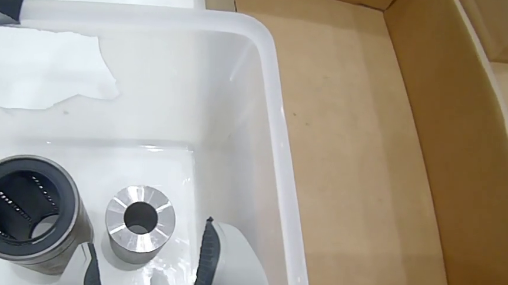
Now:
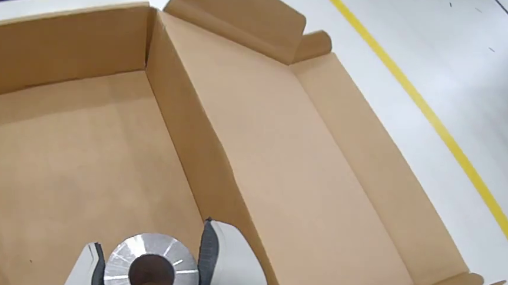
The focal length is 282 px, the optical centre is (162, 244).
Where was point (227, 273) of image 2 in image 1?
moved
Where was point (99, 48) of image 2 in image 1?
out of view
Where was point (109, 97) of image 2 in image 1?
[351, 24]
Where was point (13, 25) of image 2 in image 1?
out of view
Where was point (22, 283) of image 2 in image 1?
hidden
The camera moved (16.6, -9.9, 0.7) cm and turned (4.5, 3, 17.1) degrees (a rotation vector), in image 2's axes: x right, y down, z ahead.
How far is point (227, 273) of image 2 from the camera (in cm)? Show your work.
Same point in image 1: it moved, so can't triangulate
Estimated depth ~ 10.0 cm
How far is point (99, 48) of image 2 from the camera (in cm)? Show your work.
Same point in image 1: out of view, so can't triangulate
Estimated depth ~ 27.1 cm
